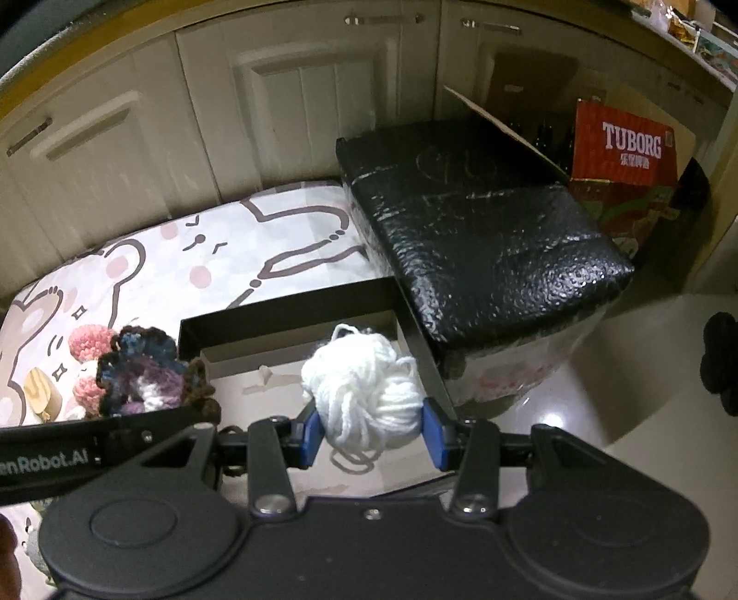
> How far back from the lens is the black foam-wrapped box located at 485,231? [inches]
Measured from the camera, the black foam-wrapped box located at 485,231 is 12.3in away.
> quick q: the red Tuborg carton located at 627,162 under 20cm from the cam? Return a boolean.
false
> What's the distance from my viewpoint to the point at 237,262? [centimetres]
The point at 237,262 appears at a camera distance of 40.6cm.
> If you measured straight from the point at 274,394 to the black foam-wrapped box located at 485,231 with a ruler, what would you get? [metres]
The distance separating the point at 274,394 and the black foam-wrapped box located at 485,231 is roughly 0.250m.
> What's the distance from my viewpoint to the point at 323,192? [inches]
The distance from the camera to the point at 323,192 is 19.1in.
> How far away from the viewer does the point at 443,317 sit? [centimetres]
The point at 443,317 is at a depth of 27.0cm.
